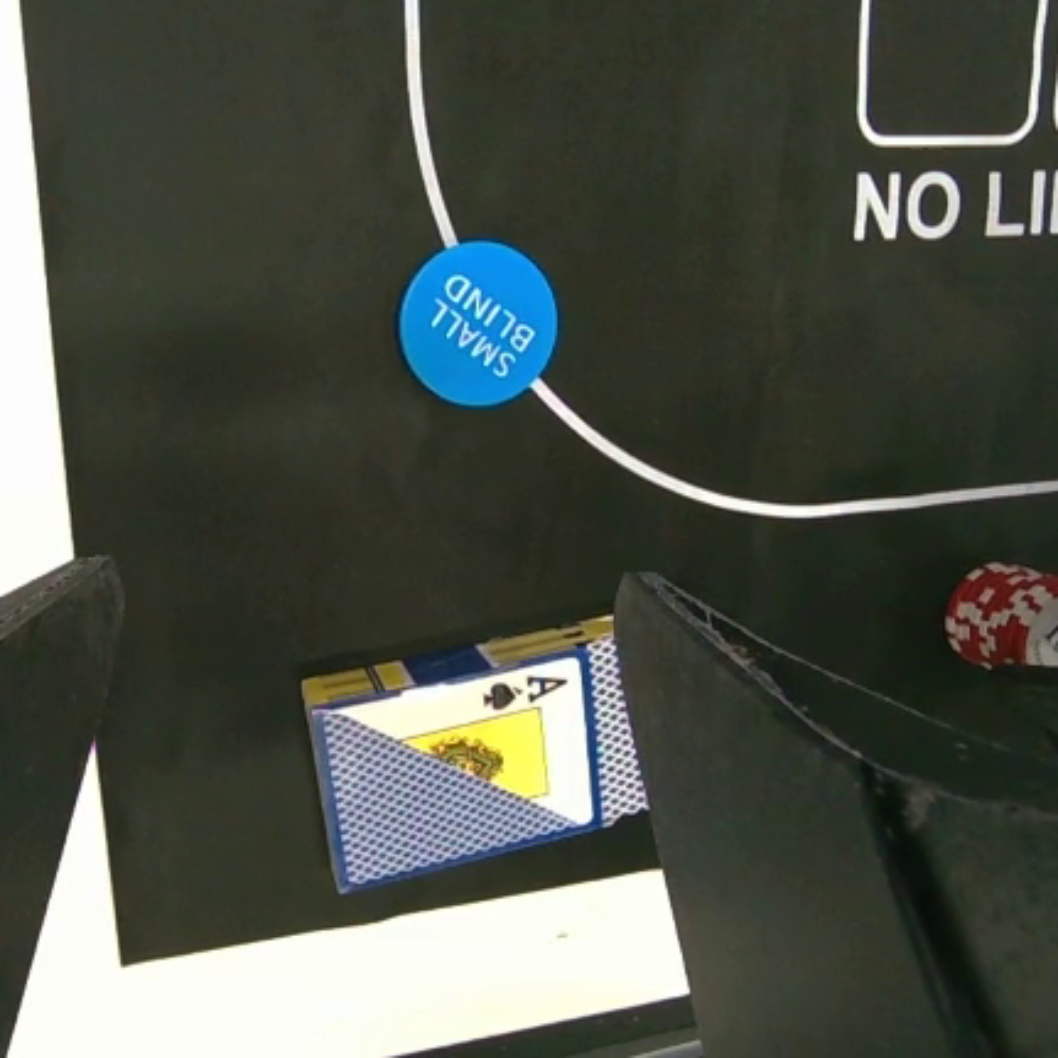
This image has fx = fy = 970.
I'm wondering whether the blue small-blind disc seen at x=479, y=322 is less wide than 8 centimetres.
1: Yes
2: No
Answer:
1: Yes
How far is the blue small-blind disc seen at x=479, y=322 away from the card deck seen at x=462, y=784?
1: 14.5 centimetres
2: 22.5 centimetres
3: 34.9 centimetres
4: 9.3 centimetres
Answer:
1: 14.5 centimetres
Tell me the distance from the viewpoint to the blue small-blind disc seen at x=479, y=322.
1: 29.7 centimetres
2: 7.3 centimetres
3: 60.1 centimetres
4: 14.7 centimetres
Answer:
1: 29.7 centimetres
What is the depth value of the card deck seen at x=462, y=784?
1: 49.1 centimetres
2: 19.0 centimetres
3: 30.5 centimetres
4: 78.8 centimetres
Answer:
3: 30.5 centimetres
